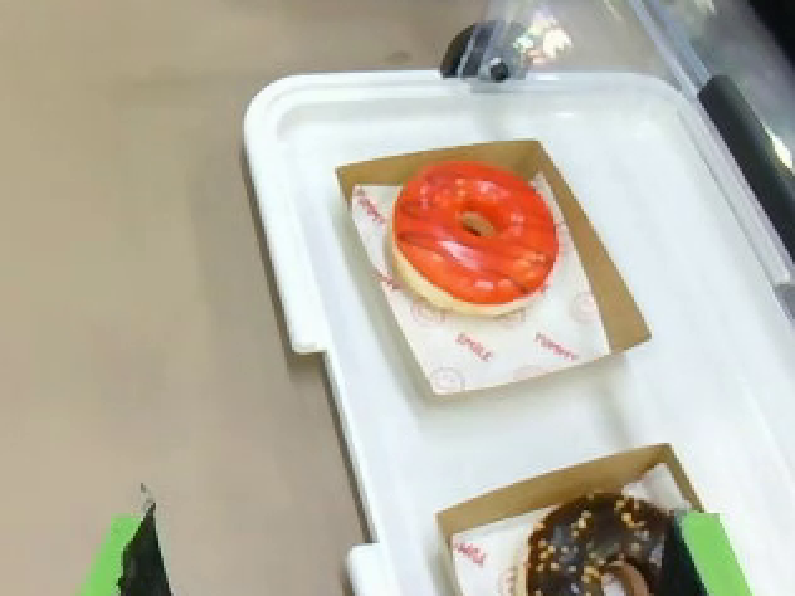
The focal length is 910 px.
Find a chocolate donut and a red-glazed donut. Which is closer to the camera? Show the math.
Chocolate donut: pixel (602, 536), depth ~ 39.1 cm
Red-glazed donut: pixel (474, 230), depth ~ 47.6 cm
Depths: 39.1 < 47.6
Answer: chocolate donut
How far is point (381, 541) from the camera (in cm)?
38.0
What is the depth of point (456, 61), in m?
0.532
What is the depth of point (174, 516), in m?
0.392
